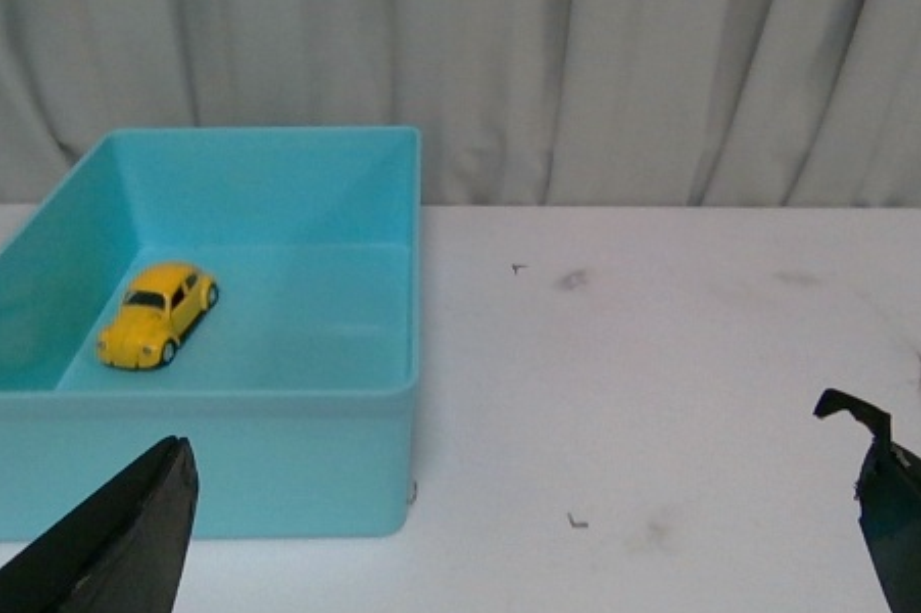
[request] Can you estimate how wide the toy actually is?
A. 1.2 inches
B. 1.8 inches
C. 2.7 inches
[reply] B.
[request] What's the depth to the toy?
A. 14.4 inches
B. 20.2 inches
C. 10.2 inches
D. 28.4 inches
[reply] B.
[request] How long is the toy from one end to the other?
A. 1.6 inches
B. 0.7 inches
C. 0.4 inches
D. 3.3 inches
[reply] D.
